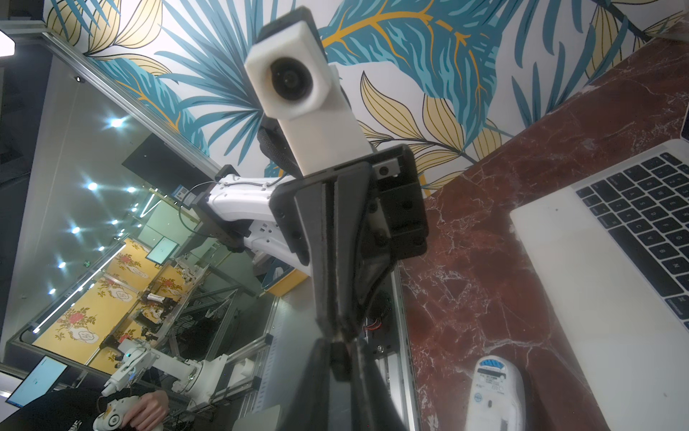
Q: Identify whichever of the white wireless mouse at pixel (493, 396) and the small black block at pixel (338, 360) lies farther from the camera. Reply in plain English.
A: Out of the white wireless mouse at pixel (493, 396) and the small black block at pixel (338, 360), the one further from the camera is the white wireless mouse.
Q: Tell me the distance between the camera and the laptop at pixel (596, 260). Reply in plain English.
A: The laptop at pixel (596, 260) is at a depth of 0.318 m.
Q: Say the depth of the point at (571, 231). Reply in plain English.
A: The camera depth at the point at (571, 231) is 0.360 m.
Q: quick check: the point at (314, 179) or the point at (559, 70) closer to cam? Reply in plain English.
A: Of the point at (314, 179) and the point at (559, 70), the shallower in depth is the point at (314, 179).
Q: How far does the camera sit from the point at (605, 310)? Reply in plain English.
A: From the lens, the point at (605, 310) is about 0.286 m away.
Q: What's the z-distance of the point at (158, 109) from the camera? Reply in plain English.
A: Along the camera's viewing axis, the point at (158, 109) is 0.661 m out.
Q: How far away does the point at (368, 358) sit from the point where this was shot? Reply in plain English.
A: The depth of the point at (368, 358) is 0.081 m.
